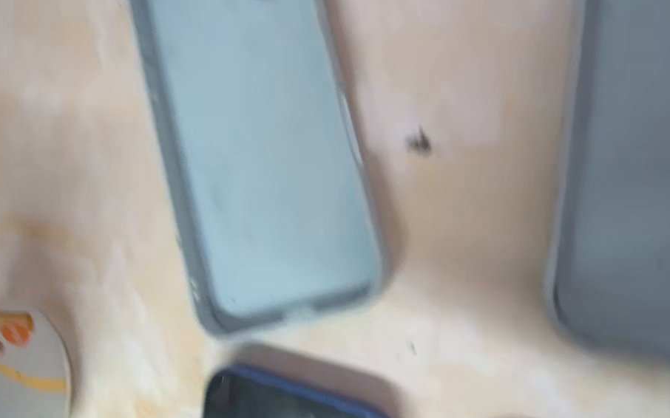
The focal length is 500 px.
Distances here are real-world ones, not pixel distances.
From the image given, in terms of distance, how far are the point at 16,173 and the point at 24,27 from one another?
64mm

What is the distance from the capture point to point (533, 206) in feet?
0.48

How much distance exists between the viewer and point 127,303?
200 mm

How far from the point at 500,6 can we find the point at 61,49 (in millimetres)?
184

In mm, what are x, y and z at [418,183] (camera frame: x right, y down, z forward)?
(25, -7, 159)

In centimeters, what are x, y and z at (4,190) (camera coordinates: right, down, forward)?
(-16.1, -0.8, 23.2)

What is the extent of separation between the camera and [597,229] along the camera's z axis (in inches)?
5.50

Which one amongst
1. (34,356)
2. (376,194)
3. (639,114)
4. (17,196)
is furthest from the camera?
(17,196)

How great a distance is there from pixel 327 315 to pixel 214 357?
50mm

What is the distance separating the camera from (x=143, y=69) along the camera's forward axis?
0.20 metres

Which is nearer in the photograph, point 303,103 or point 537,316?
point 537,316

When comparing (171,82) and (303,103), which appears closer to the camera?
(303,103)

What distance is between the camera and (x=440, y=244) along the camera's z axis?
155mm

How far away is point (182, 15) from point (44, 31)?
0.260ft

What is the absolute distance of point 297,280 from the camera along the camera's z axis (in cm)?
17.2

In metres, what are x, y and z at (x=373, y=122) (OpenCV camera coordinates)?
(0.012, -0.025, 0.166)

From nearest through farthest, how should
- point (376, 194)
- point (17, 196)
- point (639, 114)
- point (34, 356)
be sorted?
point (639, 114)
point (376, 194)
point (34, 356)
point (17, 196)

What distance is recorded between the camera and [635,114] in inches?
5.45

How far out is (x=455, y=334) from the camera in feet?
0.50

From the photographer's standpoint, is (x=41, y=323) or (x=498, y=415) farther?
(x=41, y=323)

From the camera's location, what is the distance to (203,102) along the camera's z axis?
0.19m

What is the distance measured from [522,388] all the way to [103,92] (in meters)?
0.19

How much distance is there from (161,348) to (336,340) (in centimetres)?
7.6
